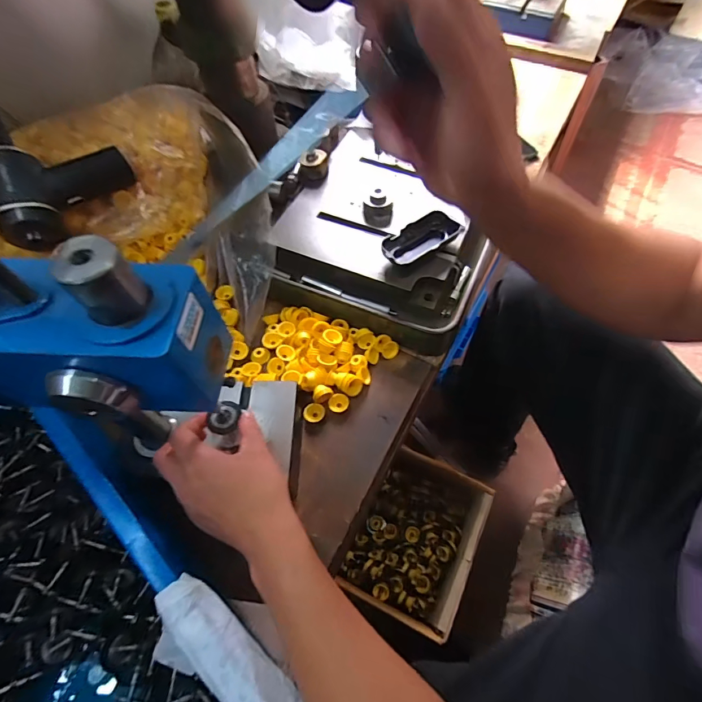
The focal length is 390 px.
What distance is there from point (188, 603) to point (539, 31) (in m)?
1.23

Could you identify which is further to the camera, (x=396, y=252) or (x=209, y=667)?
(x=396, y=252)

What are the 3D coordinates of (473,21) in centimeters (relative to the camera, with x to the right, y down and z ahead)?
(6.2, -16.3, 19.7)

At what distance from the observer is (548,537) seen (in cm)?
54.7

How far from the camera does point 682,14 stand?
4.795ft

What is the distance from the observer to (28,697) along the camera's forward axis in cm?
33.7

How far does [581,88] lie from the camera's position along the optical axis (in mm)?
882

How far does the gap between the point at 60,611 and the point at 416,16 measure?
0.52 m

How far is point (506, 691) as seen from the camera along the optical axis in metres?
0.30

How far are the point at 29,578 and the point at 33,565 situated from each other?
0.034ft

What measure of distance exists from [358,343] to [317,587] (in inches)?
12.58

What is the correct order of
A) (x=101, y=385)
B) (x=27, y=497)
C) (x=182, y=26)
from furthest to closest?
(x=182, y=26), (x=27, y=497), (x=101, y=385)

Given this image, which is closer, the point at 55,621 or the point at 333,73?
the point at 55,621

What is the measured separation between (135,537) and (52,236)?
0.36 meters

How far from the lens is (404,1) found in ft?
0.59

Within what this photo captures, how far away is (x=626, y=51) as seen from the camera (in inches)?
60.30

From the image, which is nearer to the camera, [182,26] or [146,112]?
[182,26]

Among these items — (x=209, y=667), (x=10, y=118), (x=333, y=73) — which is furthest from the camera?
(x=333, y=73)

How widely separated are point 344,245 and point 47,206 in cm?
33.6

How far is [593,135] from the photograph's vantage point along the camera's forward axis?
4.800ft

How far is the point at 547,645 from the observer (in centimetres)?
33.5

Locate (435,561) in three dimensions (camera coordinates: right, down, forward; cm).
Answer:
(14.5, 35.5, 62.8)

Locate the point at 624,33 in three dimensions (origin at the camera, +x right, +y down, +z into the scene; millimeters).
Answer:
(1046, -1201, 1450)
